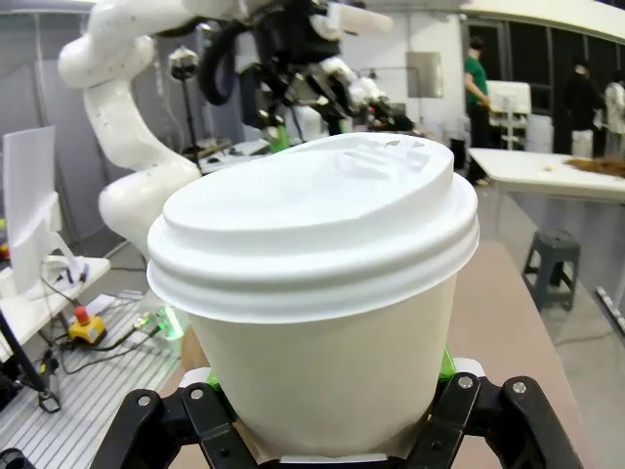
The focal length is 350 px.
1. Give me the depth of the spot at (544, 106). (Unit: centimeters) A rough figure will do. Tell me briefly.
I'd estimate 498 centimeters.
2. Which is at less depth: the spot at (508, 20) or the spot at (85, 131)? Tell me briefly.
The spot at (85, 131), I think.
3. How far apart are the spot at (277, 103) and the spot at (537, 97) in real space, point to point (centimeters)? A rough figure will do. Tell me briefly.
Approximately 653 centimeters.
4. What depth would a depth sensor at the camera report for the spot at (537, 97) (centimeters)? A rough figure will do. Tell me briefly.
About 496 centimeters from the camera.
5. Can you see whether the spot at (426, 30) or the spot at (341, 24) is farther from the camera? Tell me briefly.
The spot at (426, 30) is further.
6. What's the straight distance from the spot at (85, 131) over to the spot at (426, 30) (centimeters)? A rough figure will do. Tell me briefly.
Around 538 centimeters, point to point.
7. So how far away from us is the spot at (277, 103) in this picture (centimeters)? A rough figure will do. Tell me briefly.
34 centimeters or so.
